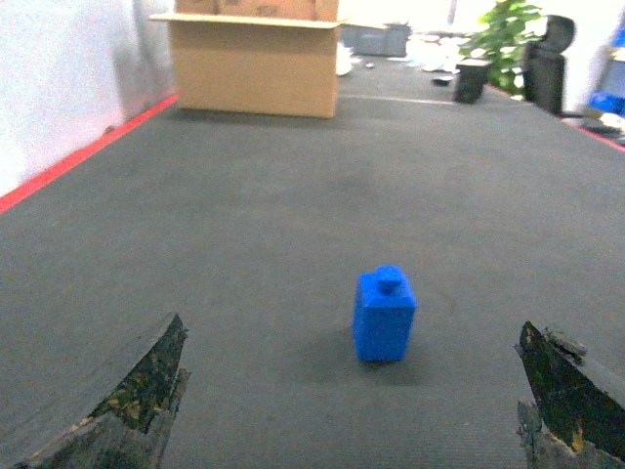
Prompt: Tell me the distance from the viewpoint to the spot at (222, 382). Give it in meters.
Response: Its depth is about 0.343 meters.

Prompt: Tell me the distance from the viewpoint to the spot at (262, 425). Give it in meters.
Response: Its depth is about 0.311 meters.

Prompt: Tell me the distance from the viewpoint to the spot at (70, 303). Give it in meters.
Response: Its depth is about 0.417 meters.

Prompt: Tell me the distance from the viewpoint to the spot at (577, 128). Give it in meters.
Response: Its depth is about 1.223 meters.

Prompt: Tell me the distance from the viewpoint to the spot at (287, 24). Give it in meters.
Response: Its depth is about 0.939 meters.

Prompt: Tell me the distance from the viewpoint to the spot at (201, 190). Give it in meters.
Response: Its depth is about 0.683 meters.

